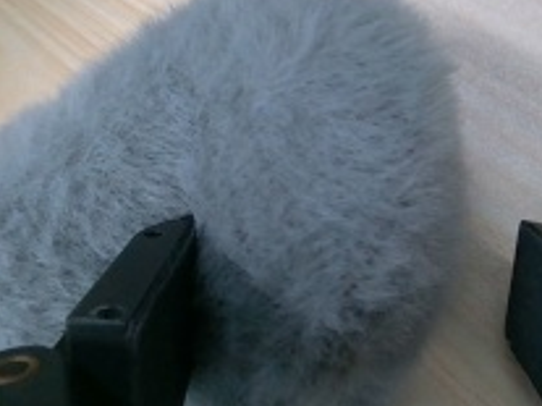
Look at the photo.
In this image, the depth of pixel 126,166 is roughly 3.8 inches.
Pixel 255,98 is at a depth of 3.6 inches.
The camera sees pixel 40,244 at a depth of 3.8 inches.
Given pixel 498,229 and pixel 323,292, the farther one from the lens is pixel 498,229.
